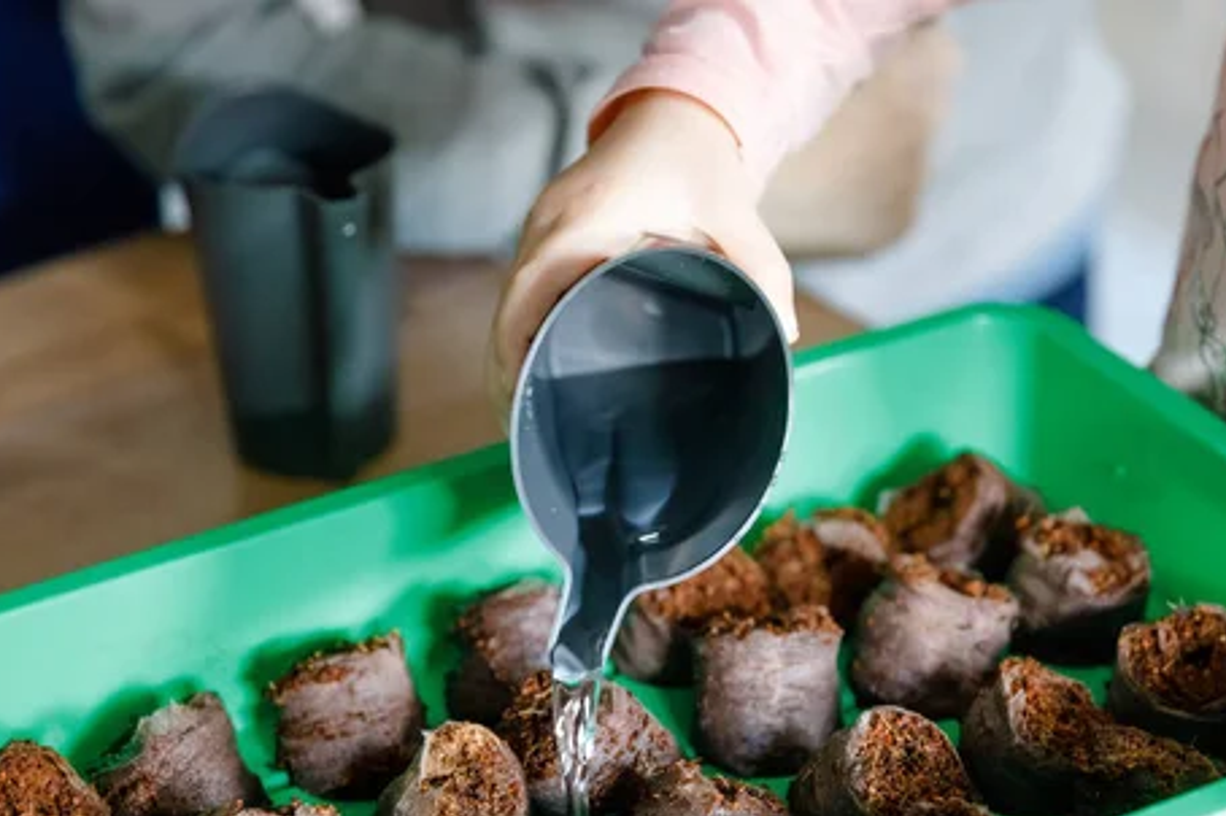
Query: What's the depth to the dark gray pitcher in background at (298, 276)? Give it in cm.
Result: 92 cm
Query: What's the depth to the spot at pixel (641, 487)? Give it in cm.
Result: 80 cm
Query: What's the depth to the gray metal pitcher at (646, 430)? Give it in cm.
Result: 80 cm
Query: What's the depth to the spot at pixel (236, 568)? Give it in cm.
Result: 84 cm
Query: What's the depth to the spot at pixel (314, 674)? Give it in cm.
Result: 82 cm
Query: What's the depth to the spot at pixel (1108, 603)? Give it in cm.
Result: 86 cm
